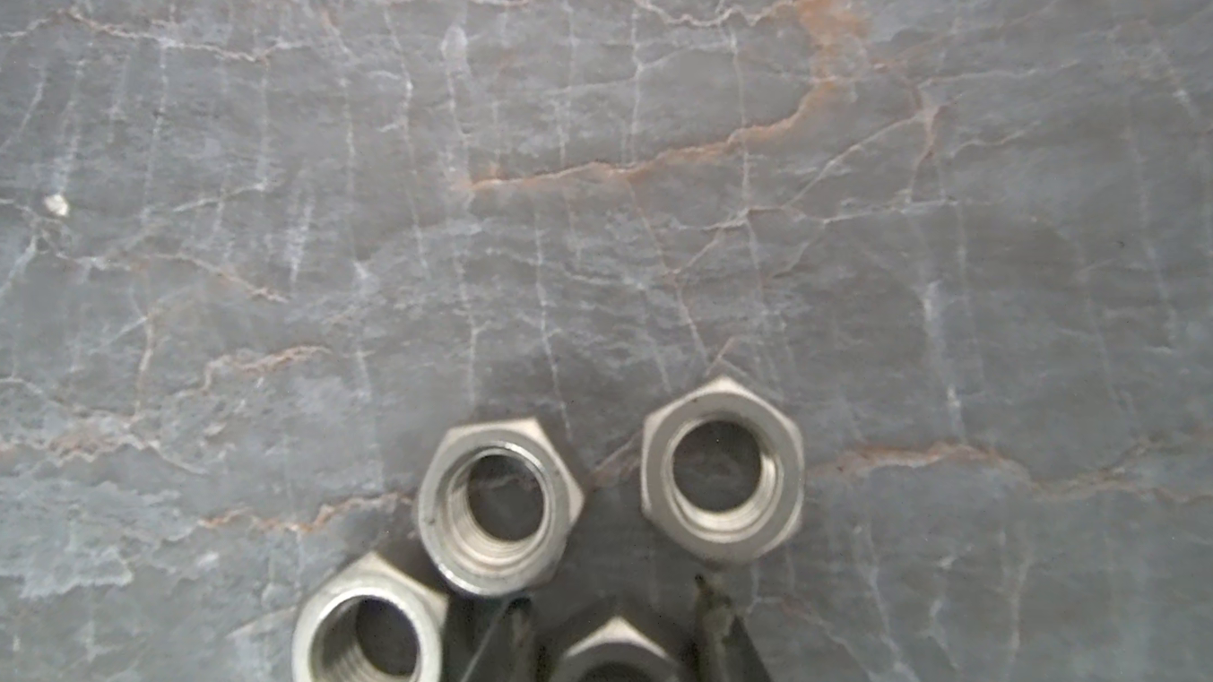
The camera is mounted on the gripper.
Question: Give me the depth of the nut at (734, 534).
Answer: about 0.088 metres

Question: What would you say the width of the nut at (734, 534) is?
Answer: about 0.023 metres

